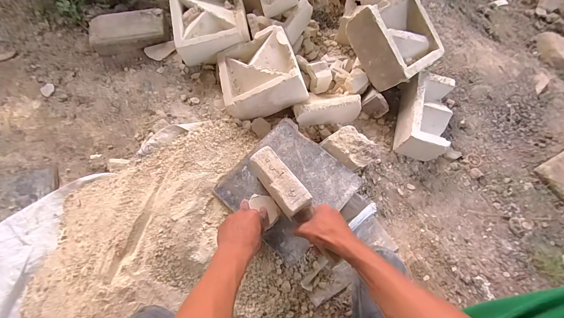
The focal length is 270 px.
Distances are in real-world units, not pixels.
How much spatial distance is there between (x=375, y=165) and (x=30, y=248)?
0.827 m

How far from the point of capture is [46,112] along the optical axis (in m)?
0.743

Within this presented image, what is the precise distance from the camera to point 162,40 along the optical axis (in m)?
0.791

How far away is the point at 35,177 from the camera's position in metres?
0.663

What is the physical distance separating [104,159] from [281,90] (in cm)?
48.8

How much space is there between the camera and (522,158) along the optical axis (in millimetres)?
703

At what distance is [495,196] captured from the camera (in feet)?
2.221

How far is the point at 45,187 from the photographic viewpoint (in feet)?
2.149

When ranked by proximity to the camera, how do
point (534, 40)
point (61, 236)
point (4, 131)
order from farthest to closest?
point (534, 40) > point (4, 131) > point (61, 236)

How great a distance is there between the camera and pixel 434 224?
2.161ft

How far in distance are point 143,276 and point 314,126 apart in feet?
1.724

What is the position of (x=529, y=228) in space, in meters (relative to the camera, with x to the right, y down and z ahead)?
(0.591, 0.166, 0.648)

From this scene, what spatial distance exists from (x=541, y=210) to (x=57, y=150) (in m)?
1.218

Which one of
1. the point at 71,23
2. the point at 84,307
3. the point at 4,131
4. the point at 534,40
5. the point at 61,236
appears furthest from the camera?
the point at 534,40

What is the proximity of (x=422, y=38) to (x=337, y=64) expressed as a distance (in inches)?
8.70

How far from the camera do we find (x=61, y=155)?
2.288 feet

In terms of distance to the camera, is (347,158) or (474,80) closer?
(347,158)

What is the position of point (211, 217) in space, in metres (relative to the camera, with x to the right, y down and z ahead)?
(-0.154, 0.126, 0.591)

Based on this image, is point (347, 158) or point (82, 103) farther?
point (82, 103)

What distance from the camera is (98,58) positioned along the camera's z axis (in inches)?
31.31

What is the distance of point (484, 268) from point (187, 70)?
0.907 m

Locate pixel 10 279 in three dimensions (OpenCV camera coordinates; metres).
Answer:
(-0.564, 0.251, 0.565)

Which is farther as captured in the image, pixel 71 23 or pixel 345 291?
pixel 71 23
